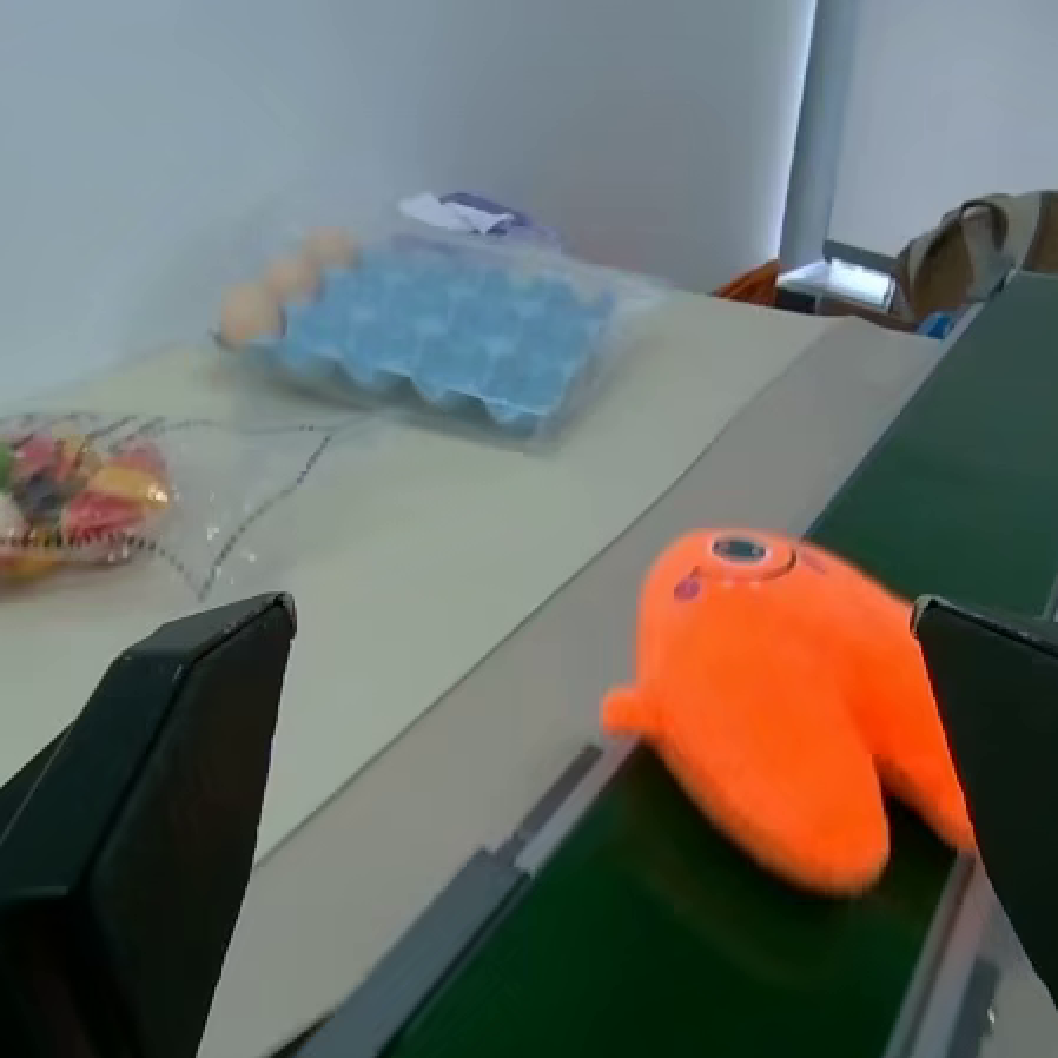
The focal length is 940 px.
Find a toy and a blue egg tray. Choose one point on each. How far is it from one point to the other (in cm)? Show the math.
Toy: at (783, 693), depth ~ 20.3 cm
Blue egg tray: at (458, 331), depth ~ 57.9 cm
Offset in the image plane ~ 19.9 cm
Depth offset = 57.9 - 20.3 = 37.6 cm
Total distance = sqrt(offset in the image plane**2 + depth offset**2) = sqrt(19.9**2 + 37.6**2) = 42.5 cm
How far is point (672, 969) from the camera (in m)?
0.187
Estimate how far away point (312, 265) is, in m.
0.631
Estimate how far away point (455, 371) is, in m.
0.550
